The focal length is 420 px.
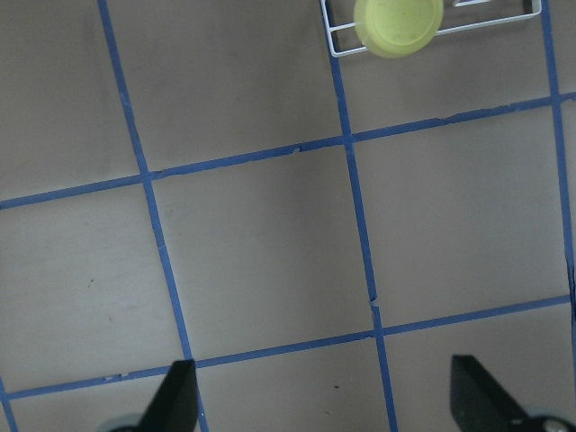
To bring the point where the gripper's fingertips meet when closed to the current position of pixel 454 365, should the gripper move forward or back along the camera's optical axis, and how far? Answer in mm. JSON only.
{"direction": "back", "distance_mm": 20}

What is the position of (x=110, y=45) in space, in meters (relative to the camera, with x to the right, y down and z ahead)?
(-0.199, -0.189, 0.463)

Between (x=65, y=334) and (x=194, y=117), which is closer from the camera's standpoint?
(x=194, y=117)

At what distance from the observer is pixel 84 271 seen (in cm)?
50.4

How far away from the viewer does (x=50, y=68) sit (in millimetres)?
467

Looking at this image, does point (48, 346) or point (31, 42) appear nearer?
point (31, 42)

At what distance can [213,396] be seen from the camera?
1.739 ft

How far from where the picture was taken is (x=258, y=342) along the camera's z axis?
1.703 ft

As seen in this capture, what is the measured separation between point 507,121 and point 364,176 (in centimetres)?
17.3

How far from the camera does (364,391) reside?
52.9 cm

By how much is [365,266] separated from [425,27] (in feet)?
0.917

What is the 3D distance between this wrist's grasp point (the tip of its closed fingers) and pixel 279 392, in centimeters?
40.6

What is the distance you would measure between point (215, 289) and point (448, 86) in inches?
14.10

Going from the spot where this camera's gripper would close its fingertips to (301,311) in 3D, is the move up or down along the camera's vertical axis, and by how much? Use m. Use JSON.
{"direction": "down", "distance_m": 0.060}

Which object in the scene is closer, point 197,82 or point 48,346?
point 197,82

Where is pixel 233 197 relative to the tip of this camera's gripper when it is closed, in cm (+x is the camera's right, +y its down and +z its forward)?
(-7.8, -7.9, 33.0)

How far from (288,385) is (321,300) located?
0.120 metres

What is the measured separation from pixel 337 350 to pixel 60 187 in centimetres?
38.5

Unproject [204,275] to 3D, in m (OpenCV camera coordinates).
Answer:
(-0.103, 0.072, 0.505)

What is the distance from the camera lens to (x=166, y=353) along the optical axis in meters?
0.521

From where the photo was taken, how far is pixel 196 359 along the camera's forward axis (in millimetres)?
522

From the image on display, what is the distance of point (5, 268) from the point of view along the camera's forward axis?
0.503m

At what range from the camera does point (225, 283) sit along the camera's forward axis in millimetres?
507

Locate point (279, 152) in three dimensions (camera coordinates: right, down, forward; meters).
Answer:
(-0.012, -0.073, 0.482)

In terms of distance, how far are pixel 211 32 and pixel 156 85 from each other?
3.37 inches
